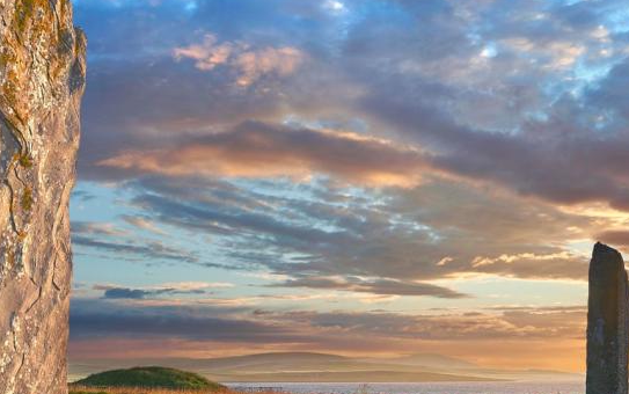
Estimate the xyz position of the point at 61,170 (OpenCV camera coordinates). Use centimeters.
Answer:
(-279, -27, 974)

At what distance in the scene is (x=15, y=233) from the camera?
29.5ft

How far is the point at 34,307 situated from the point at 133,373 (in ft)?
164

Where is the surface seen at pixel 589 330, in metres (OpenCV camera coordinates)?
(8.32, 4.07, 25.73)

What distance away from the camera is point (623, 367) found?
2493 cm

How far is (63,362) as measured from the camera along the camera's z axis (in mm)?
9475

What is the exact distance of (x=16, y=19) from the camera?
937cm

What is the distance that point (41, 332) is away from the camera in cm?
913

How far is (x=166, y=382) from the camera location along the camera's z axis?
5323 cm

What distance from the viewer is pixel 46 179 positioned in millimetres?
9479

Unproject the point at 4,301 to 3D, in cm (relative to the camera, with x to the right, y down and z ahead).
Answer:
(-311, 106, 874)

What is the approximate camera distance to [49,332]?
9257 millimetres

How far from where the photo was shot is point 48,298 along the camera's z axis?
933 centimetres
